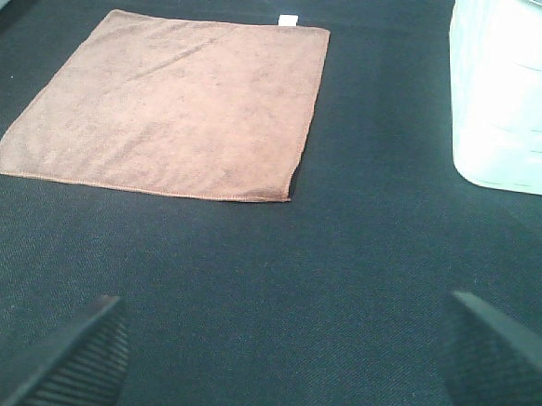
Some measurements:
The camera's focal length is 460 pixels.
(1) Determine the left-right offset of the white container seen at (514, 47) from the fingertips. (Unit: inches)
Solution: 6.9 inches right, more or less.
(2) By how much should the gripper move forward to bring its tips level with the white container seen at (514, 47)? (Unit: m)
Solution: Around 0.260 metres to go.
